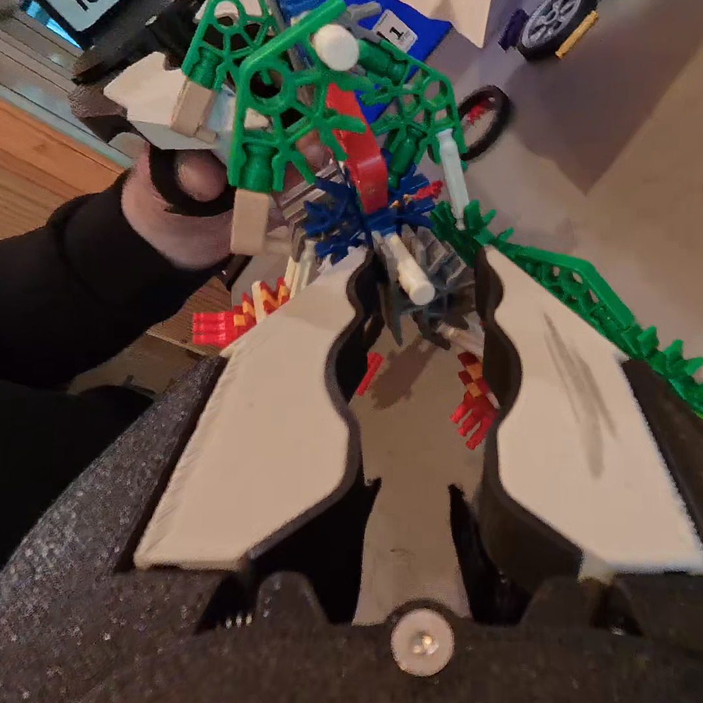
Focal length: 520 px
In this image, which is closer: point (508, 371) or point (48, 447)?
Answer:
point (508, 371)
Who's closer to the camera, point (623, 614) or point (401, 58)?
Answer:
point (623, 614)
Compute the depth of point (637, 175) in camera coordinates. (in millimeters)
Answer:
approx. 177 millimetres
Please tell me the depth of point (100, 67) as seen from the camera. (in millimeters)
Answer:
approx. 215 millimetres
